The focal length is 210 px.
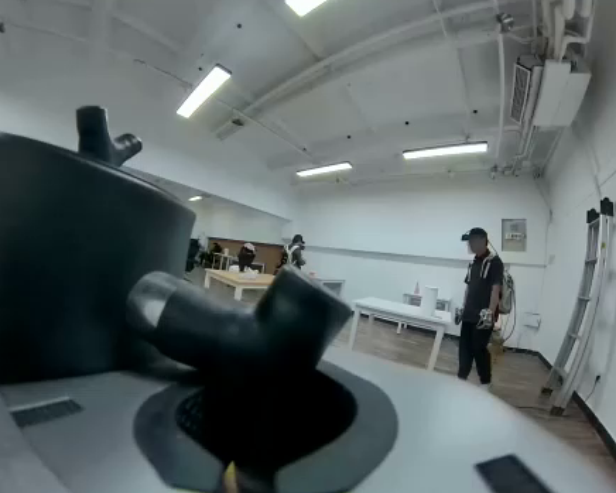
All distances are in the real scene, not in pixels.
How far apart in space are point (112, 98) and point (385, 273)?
21.891 feet

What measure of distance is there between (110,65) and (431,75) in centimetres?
502.7

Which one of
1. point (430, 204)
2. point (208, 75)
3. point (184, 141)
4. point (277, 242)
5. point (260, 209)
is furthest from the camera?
point (277, 242)

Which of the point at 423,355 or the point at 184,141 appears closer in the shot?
the point at 423,355

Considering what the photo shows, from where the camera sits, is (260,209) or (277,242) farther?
(277,242)

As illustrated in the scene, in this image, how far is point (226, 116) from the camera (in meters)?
3.619

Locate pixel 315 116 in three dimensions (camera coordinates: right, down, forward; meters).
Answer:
(0.208, -2.364, 3.533)

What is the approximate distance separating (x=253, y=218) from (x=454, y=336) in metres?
6.365

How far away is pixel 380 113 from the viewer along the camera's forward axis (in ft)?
10.561

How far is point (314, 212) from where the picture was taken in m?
6.090

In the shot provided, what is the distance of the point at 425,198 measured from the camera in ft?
14.728

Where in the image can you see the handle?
[239, 325]

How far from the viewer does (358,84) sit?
2.639 meters

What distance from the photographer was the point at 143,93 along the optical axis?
2.746 m

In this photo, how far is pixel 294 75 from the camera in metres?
2.669

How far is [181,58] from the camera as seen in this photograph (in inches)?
84.84

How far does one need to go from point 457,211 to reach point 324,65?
3.754 meters

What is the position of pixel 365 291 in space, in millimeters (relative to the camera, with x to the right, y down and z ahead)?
(1357, 1061, 5013)
